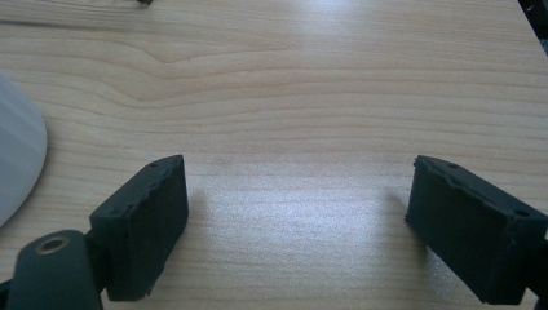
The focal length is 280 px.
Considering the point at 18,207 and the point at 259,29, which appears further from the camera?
the point at 259,29

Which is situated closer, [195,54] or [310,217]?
[310,217]

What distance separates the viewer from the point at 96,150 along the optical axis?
0.384 ft

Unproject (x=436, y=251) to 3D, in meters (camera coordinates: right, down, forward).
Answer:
(0.045, 0.027, 0.077)

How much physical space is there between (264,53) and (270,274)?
10.5 cm

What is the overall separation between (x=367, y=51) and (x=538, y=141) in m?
0.085

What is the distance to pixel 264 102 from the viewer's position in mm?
129

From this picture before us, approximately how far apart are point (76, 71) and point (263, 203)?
0.116m

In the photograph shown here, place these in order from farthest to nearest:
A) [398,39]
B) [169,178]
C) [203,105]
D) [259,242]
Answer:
[398,39] → [203,105] → [259,242] → [169,178]

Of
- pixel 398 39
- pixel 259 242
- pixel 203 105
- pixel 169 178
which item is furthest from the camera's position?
pixel 398 39

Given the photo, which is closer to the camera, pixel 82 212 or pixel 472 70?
pixel 82 212

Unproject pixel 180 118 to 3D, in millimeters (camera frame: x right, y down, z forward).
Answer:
(-42, -16, 125)

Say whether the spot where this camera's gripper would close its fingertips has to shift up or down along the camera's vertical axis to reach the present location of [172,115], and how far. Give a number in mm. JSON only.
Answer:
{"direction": "up", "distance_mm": 24}

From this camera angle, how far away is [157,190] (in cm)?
7.2

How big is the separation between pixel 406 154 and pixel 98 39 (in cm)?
16.5

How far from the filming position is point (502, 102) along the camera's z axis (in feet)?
0.428

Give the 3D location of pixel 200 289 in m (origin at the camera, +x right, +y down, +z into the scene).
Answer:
(-0.024, 0.045, 0.092)

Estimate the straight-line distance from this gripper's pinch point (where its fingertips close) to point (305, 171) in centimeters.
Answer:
0.4

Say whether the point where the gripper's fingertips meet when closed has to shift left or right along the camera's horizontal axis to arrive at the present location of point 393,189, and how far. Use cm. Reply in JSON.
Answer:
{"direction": "right", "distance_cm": 3.8}

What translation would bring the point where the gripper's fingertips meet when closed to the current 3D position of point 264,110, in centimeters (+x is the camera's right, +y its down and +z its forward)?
(-1.3, -2.6, 1.5)

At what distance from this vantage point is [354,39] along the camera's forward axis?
0.149 metres

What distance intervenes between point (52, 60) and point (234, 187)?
0.120 metres

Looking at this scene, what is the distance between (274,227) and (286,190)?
0.60 inches

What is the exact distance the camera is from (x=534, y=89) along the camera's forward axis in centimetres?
13.4

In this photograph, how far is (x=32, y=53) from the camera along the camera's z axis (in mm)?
144

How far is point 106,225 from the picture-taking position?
2.37 inches

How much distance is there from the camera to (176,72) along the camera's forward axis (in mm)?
138
